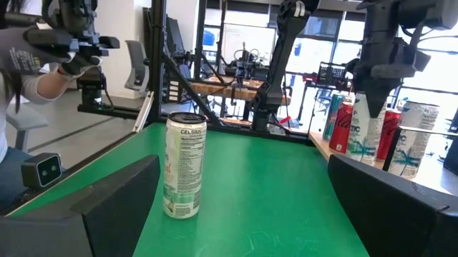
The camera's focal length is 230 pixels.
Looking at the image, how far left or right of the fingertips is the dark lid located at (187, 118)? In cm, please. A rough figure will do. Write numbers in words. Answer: Left: seven centimetres
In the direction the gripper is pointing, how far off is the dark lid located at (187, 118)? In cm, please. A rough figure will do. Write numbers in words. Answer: Twenty-two centimetres
